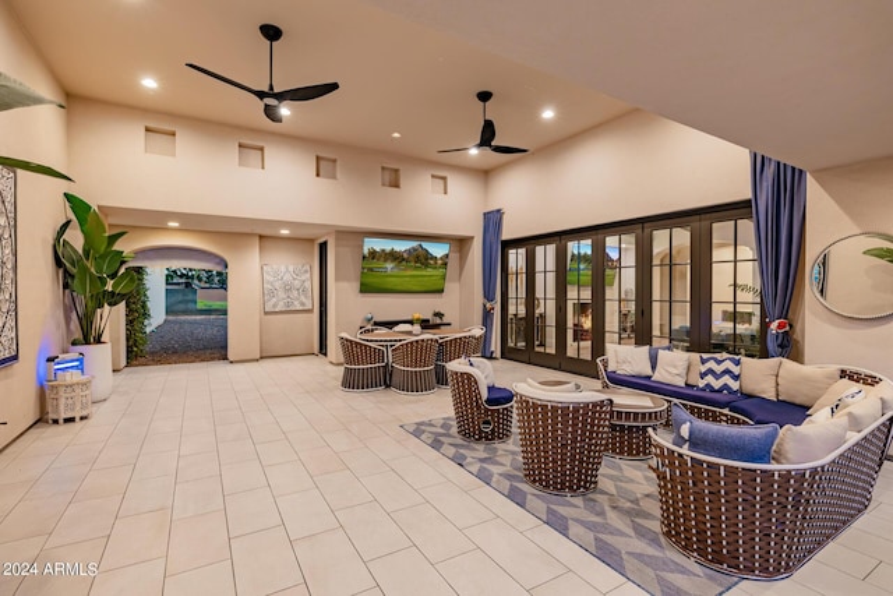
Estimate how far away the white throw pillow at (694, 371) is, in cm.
470.3
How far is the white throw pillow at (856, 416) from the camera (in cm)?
267.0
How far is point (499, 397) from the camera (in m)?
4.109
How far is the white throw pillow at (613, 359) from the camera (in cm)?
527.7
